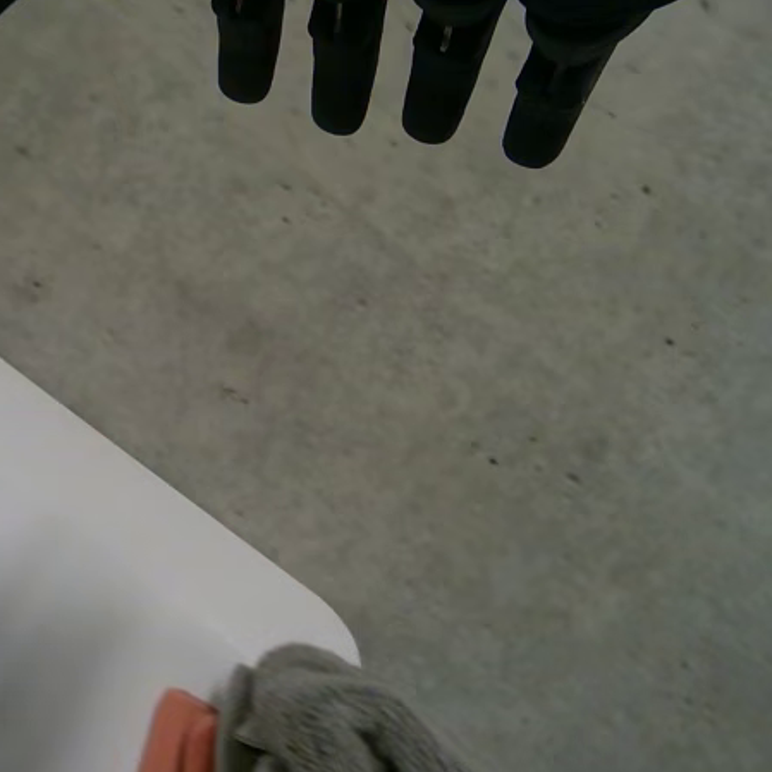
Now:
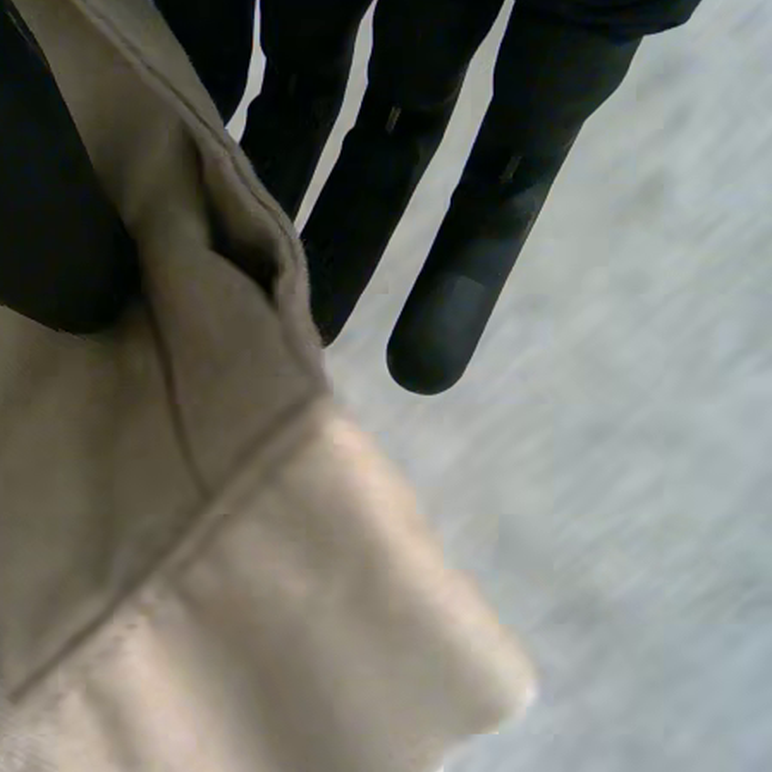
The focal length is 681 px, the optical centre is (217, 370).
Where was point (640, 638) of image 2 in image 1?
[291, 344]
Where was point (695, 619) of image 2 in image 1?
[325, 320]
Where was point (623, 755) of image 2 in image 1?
[293, 433]
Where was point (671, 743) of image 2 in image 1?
[322, 415]
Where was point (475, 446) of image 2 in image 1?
[146, 220]
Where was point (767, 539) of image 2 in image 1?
[363, 247]
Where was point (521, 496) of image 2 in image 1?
[188, 253]
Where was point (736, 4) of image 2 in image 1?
out of view
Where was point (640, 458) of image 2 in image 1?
[269, 203]
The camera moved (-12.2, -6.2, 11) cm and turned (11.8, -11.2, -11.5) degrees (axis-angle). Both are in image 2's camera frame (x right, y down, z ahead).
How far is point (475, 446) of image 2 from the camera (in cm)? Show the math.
Match in image 1: (146, 220)
Lens distortion: small
Without the rotation = (146, 220) rotated by (-11.8, 11.2, 11.5) degrees = (296, 364)
Disparity in x = 296 - 475 = -179 px
Pixels from centre = 296 - 217 = 79 px
Depth = (focal length · move right - pixels from centre · move ahead) / disparity = (681 · (-12.2) - 79 · 11) / (-179) = (-8308.2 - 869) / (-179) = -9177.2 / (-179) = 51.3 cm
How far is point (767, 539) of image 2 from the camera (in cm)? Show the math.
Match in image 1: (363, 247)
Lens distortion: too large to triangulate
Depth ≈ 44.8 cm
